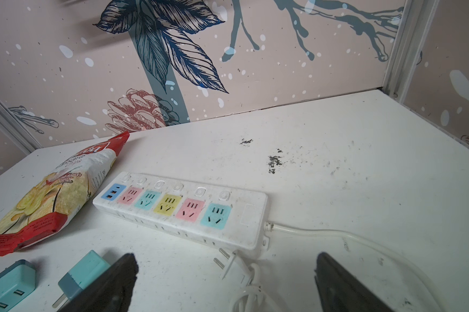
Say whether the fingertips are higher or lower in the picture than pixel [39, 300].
higher
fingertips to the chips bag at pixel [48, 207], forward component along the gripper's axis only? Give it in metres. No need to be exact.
~0.17 metres
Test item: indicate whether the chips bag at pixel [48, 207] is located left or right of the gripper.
left
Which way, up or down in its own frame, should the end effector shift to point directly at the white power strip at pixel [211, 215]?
down
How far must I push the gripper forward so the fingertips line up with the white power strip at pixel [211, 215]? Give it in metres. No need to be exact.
~0.12 metres
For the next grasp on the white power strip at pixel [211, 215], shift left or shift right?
left
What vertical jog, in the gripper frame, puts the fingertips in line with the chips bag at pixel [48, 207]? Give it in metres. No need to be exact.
0.11 metres down
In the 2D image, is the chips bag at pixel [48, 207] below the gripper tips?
no
